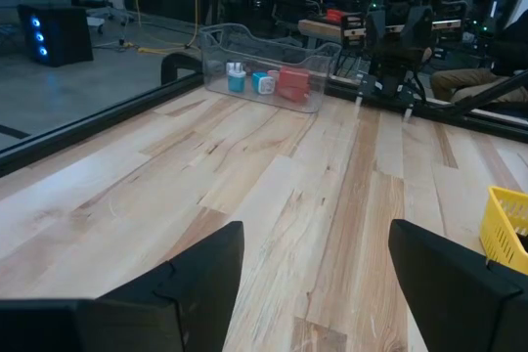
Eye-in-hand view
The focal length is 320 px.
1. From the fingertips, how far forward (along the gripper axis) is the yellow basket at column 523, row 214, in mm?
207 millimetres
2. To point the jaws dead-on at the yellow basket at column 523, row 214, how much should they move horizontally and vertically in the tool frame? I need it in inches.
9.3 inches right, then 3.7 inches down
